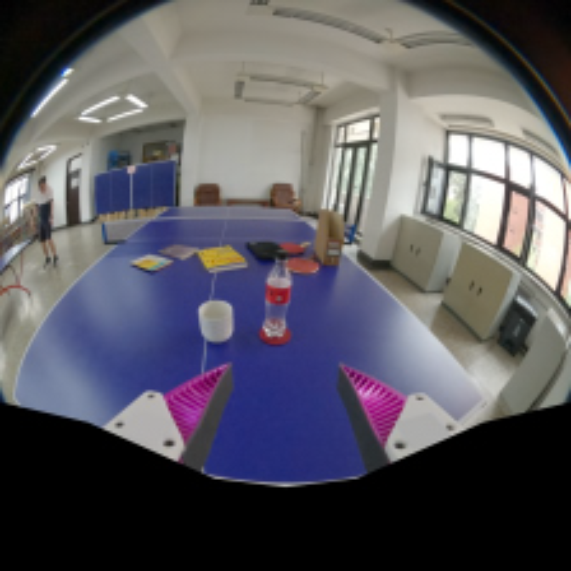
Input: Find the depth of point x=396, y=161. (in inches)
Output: Approximately 103.8 in.
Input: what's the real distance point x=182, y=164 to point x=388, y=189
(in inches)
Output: It comes to 206.5 in.
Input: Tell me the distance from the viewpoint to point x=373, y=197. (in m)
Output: That's 3.230 m.
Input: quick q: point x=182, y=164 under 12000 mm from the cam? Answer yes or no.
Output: yes
